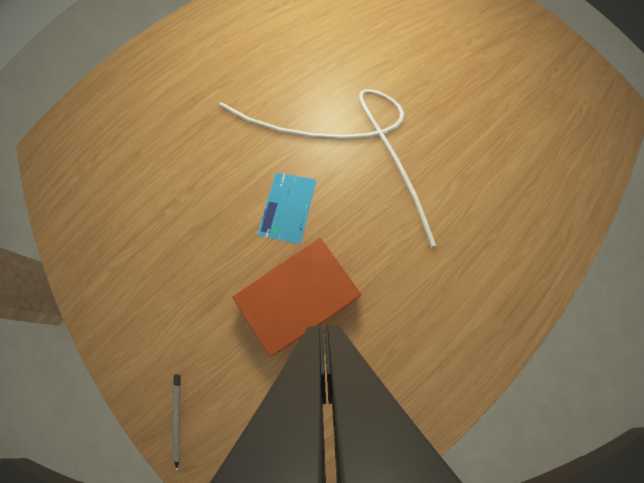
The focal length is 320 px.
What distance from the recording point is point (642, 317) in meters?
1.162

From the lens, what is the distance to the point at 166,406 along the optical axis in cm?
32.1

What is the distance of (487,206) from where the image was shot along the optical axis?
37.9cm

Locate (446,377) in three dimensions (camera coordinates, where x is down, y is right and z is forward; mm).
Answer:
(156, 143, 324)

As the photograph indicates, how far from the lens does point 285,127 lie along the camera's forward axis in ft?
1.374

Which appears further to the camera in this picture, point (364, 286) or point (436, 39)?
point (436, 39)

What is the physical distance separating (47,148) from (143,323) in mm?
430

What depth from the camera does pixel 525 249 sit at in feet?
1.186

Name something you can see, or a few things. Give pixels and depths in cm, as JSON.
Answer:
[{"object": "card", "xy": [287, 207], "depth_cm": 38.5}, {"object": "box", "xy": [296, 297], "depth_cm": 32.5}, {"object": "pen", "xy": [176, 419], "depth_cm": 31.0}]

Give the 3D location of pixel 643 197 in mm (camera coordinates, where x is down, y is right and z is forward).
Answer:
(-299, 2194, 1365)

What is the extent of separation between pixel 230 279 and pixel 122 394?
0.724 ft

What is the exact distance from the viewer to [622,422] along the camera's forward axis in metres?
1.006

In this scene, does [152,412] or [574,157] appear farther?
[574,157]

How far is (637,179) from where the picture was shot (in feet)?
4.601

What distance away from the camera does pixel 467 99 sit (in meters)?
0.429

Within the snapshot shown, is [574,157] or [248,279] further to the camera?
[574,157]

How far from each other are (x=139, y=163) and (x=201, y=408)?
1.154 ft

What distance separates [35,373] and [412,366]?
2028 mm
